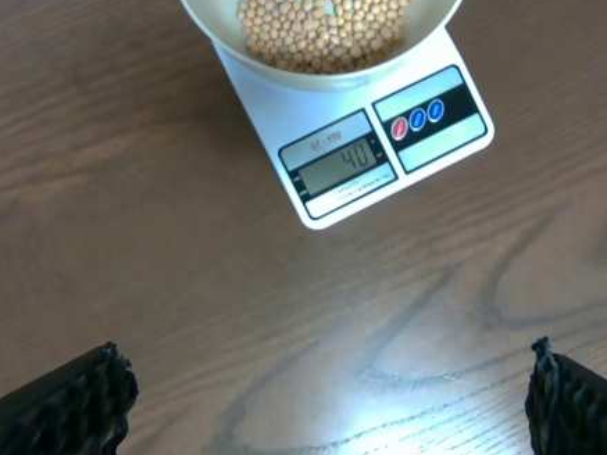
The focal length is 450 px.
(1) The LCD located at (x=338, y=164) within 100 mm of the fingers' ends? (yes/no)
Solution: No
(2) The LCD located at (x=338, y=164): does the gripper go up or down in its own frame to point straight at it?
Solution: Down
